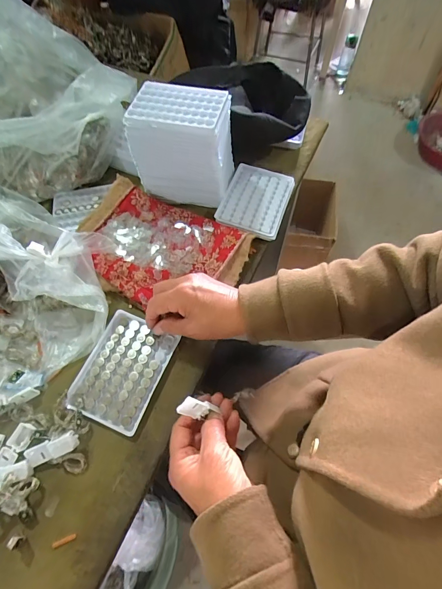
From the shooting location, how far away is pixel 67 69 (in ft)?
1.962

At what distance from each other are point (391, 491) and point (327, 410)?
0.084 metres

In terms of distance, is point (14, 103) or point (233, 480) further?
point (14, 103)

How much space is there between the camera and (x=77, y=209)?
0.496 metres

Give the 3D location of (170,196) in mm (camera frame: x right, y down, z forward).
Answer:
(-80, -155, 503)

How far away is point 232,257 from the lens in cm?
44.2

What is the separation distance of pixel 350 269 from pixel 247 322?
0.405 feet

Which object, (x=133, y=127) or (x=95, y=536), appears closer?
(x=95, y=536)

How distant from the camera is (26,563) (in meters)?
0.299

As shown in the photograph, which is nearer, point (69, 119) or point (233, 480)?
point (233, 480)

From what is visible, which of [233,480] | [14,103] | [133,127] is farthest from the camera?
[14,103]

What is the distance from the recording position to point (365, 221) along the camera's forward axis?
4.979 ft

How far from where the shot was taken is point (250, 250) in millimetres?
466

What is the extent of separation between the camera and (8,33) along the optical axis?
0.553m

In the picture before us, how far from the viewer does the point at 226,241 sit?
17.84 inches

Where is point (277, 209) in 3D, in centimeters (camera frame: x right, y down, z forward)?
(8.7, -13.1, 49.2)

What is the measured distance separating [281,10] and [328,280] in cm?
202.8

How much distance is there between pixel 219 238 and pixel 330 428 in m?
0.292

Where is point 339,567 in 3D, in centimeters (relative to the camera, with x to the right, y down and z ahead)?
(7.3, 16.8, 19.6)

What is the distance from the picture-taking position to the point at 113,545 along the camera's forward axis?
0.309 metres

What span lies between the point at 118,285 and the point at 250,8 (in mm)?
1761

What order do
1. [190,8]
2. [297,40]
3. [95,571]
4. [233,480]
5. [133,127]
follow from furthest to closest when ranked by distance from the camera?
[297,40] > [190,8] > [133,127] > [95,571] > [233,480]

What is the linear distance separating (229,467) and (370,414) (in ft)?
0.413
